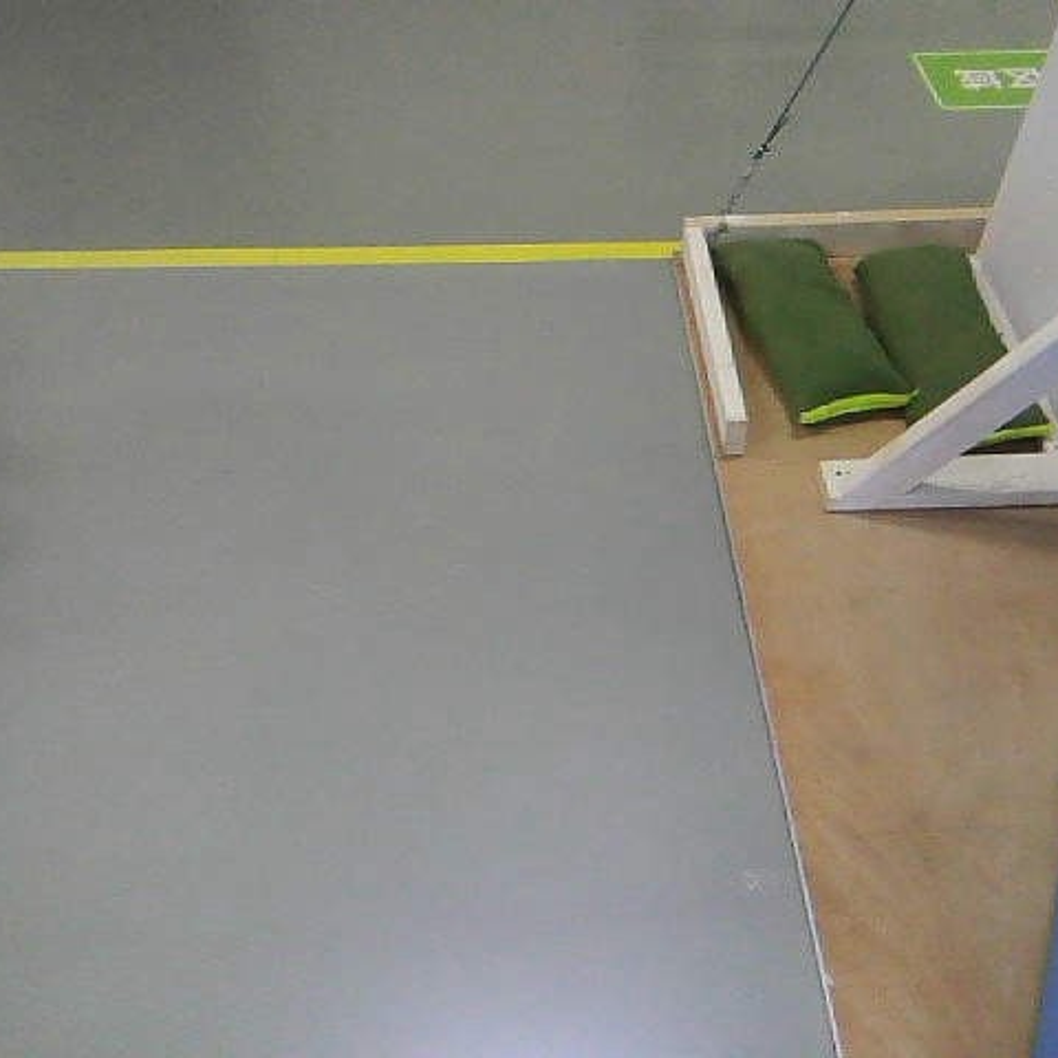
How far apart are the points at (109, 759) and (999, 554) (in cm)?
129.7
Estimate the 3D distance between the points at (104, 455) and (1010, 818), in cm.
147.1
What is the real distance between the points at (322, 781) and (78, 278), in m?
1.294
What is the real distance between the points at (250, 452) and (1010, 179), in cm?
137.8
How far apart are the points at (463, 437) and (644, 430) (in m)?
0.301
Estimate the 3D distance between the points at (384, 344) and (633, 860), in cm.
104.5
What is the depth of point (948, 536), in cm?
164.4
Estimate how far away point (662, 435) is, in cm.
179.7
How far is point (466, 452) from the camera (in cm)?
177.7
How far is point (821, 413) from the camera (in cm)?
174.5
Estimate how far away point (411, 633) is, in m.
1.545
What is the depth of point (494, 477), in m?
1.755
